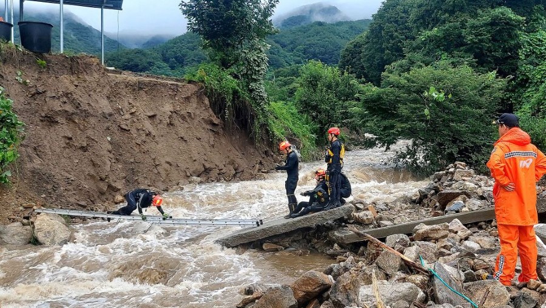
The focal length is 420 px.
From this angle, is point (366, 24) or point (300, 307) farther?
point (366, 24)

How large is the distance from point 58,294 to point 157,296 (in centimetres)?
137

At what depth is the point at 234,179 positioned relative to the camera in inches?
579

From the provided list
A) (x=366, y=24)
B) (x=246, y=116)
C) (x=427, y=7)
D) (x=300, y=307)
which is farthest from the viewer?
(x=366, y=24)

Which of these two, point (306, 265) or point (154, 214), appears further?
point (154, 214)

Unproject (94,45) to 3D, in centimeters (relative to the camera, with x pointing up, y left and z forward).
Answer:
(1059, 1752, 4100)

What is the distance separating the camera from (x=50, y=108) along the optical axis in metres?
10.9

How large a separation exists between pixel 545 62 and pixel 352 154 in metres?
9.36

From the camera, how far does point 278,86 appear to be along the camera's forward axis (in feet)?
113

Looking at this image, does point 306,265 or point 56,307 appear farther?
point 306,265

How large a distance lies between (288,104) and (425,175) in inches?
399

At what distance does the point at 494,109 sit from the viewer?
15242 millimetres

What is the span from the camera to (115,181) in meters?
11.4

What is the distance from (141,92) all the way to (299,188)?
19.9ft

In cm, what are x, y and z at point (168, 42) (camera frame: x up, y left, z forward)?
(1100, 1031, 4122)

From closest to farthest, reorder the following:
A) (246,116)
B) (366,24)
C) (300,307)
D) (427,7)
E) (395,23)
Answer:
(300,307)
(246,116)
(427,7)
(395,23)
(366,24)

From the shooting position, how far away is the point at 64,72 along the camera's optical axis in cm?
1170

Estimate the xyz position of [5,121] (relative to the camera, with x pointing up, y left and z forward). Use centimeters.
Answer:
(68, 566, 886)

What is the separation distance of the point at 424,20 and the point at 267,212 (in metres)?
18.2

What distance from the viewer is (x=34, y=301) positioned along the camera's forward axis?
5.55m

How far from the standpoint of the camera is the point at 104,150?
37.8 ft

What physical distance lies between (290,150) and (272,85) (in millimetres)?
21886

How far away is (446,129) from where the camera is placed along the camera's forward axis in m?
14.8
